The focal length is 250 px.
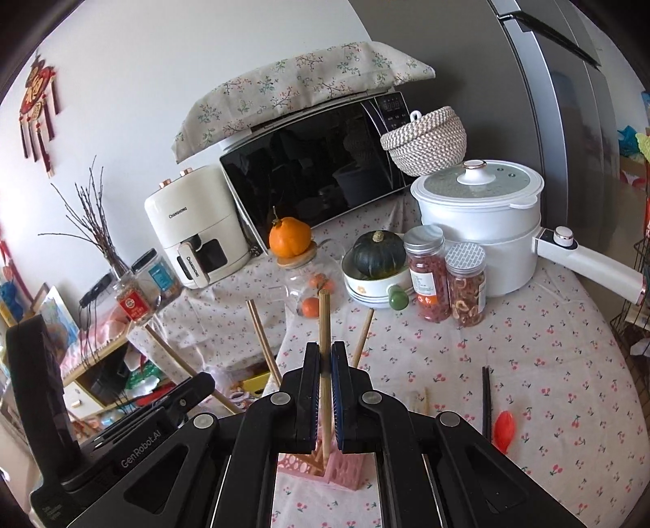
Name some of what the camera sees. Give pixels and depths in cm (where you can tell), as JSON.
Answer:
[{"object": "white pot", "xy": [479, 227], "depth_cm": 28.2}, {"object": "pale cloth", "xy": [548, 365]}, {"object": "red spoon", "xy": [504, 430], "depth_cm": 19.4}, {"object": "dark green squash", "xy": [377, 253], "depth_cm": 41.7}, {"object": "pink holder", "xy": [345, 471], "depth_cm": 20.5}]

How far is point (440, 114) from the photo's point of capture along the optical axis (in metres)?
0.315

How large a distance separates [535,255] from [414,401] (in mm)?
296

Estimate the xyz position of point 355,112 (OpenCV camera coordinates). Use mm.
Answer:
(62, -377, 449)

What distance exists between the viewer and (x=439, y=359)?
0.319 metres

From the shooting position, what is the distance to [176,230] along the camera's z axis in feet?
1.707

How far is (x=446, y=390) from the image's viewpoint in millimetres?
279

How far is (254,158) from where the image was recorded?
44.9 cm

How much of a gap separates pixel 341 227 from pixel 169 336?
561mm

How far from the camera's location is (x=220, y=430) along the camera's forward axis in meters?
0.063

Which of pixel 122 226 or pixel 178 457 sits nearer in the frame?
pixel 178 457

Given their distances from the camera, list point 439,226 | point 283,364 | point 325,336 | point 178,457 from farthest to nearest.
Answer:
point 283,364, point 439,226, point 325,336, point 178,457

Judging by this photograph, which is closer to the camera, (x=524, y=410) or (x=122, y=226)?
(x=524, y=410)

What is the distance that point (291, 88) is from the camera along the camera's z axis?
14.84 inches

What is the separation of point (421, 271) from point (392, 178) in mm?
325

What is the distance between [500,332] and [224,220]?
625 millimetres

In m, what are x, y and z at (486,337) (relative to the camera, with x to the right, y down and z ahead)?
(0.234, 0.076, 0.309)

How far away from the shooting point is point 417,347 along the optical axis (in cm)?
35.2
